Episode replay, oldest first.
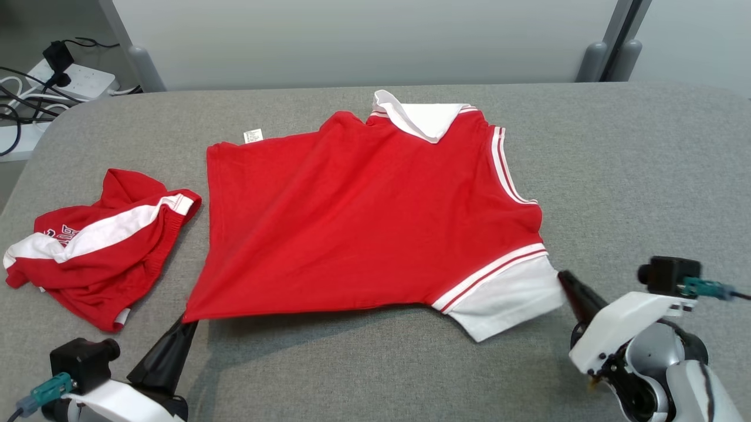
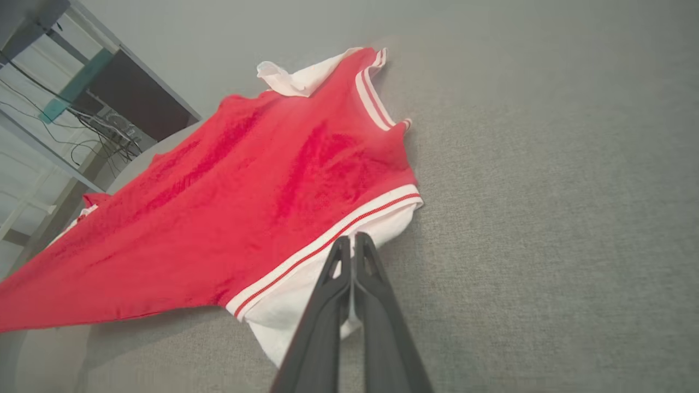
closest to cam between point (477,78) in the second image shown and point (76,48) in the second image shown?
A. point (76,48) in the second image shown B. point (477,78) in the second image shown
B.
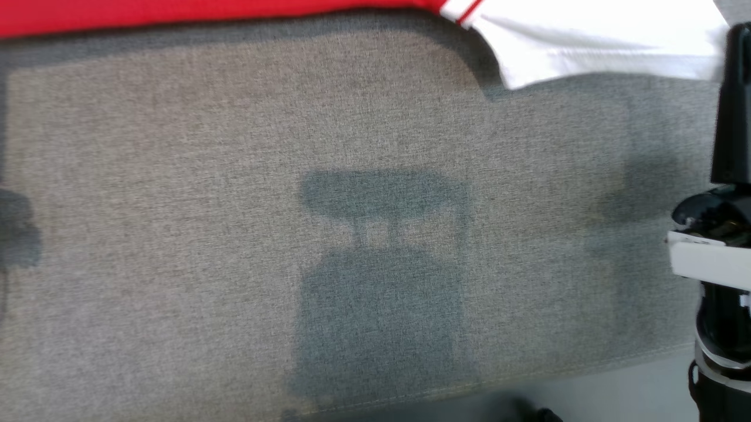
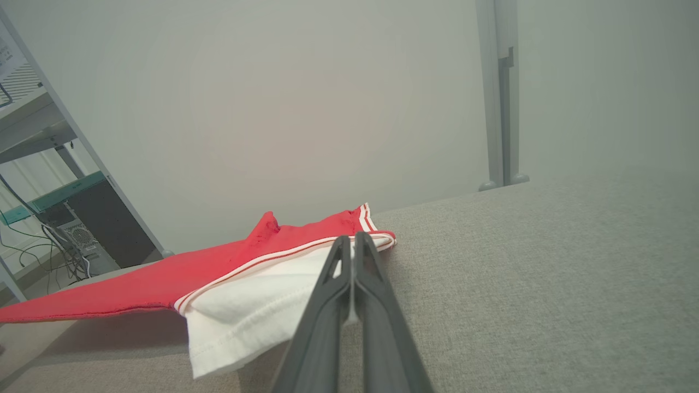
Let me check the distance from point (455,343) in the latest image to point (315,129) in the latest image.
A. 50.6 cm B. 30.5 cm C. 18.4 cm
A.
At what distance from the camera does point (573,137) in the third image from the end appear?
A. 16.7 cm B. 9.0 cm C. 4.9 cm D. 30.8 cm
A.
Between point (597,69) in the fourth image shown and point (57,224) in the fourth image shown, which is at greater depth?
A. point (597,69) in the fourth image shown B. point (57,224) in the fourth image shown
B.
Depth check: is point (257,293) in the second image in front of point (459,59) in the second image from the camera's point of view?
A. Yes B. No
A.
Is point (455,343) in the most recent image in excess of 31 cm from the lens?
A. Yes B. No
B.
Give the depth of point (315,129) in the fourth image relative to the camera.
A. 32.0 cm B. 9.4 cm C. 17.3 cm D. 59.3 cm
D.
